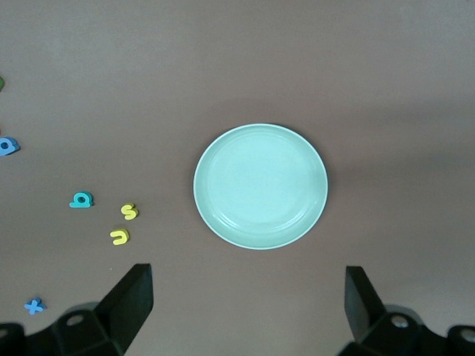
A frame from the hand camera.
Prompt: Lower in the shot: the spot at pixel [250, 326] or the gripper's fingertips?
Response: the spot at pixel [250, 326]

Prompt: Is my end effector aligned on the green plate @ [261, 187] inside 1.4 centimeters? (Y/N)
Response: N

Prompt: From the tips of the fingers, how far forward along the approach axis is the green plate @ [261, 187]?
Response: 342 millimeters

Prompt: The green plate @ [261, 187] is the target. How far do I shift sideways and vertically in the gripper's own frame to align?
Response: left by 4 millimeters, down by 32 millimeters

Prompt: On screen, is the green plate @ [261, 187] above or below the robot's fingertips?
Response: above

